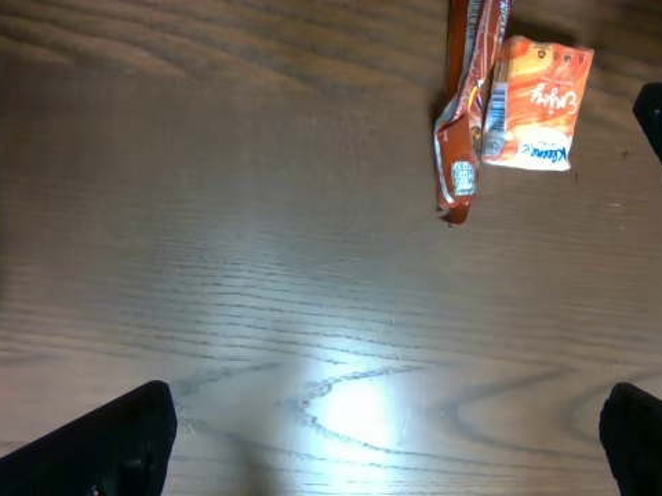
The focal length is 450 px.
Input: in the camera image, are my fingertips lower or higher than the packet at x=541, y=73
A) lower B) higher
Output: A
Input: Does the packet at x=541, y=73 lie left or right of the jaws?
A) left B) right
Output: B
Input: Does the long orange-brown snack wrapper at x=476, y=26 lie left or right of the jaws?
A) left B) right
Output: B
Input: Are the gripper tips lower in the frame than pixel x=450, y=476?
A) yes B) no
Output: B
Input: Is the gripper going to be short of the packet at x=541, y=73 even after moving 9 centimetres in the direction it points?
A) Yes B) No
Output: A
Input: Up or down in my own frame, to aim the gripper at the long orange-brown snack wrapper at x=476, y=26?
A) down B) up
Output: B
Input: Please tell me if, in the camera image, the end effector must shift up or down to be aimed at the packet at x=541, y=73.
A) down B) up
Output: B
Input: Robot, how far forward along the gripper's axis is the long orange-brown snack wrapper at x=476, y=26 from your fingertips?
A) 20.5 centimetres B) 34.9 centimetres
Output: A
